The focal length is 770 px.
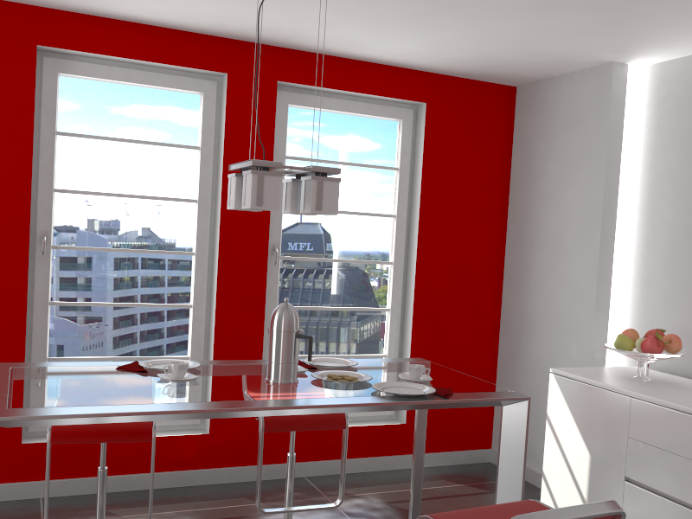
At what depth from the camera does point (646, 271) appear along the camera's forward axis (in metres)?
4.31

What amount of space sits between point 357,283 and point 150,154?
1.51 metres

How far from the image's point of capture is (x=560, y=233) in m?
4.72

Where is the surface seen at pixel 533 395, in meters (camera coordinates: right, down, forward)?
(1.21, 0.88, 4.89)

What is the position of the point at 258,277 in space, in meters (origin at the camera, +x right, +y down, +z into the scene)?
(-0.52, 0.11, 4.60)

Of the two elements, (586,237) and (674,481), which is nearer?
(674,481)

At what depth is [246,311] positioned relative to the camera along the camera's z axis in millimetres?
4580

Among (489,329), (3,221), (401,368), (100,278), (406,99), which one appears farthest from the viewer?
(489,329)

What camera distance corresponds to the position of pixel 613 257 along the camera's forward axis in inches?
180

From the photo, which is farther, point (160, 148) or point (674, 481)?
point (160, 148)

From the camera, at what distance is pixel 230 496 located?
434 cm

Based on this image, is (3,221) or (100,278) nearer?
(3,221)

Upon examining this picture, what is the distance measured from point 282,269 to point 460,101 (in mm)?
1620

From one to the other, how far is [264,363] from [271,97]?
83.3 inches

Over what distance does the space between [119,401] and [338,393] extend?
678mm

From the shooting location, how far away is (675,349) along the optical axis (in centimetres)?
367

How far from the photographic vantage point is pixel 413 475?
3225 mm

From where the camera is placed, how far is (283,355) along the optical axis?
258 cm

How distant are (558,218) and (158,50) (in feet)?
8.39

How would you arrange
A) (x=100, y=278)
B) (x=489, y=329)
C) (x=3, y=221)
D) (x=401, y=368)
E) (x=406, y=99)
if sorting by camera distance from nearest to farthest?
1. (x=401, y=368)
2. (x=3, y=221)
3. (x=100, y=278)
4. (x=406, y=99)
5. (x=489, y=329)

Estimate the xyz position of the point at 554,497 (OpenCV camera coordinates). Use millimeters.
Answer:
(1083, 1241, 3922)

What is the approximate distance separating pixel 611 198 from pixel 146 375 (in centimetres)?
295

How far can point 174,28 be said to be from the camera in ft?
14.2
